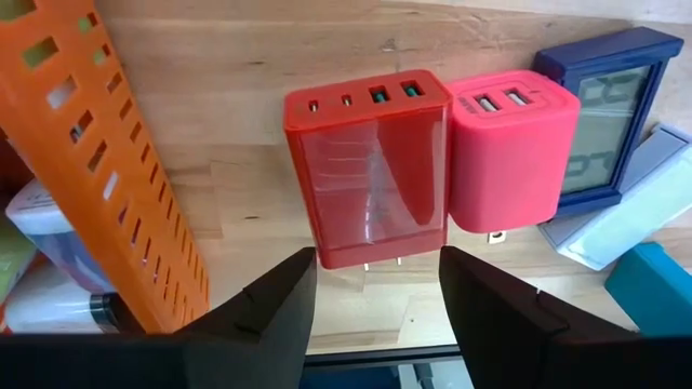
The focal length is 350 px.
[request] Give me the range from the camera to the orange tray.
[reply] 78 mm
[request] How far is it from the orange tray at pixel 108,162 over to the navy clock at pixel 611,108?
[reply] 142 mm
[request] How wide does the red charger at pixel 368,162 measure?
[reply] 42 mm
